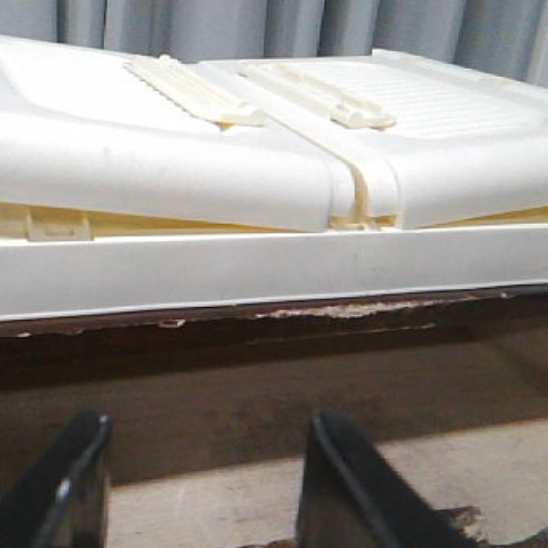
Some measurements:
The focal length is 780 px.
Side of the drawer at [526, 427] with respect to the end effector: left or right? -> The lateral correction needed for the drawer is to the right.
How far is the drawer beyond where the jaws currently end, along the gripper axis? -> Along the tool axis, the drawer sits beyond the tool tip by 0.240 m.
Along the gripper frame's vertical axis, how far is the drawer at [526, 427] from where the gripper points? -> The gripper's vertical error to the drawer at [526, 427], expressed in its own frame, is 0.154 m down.
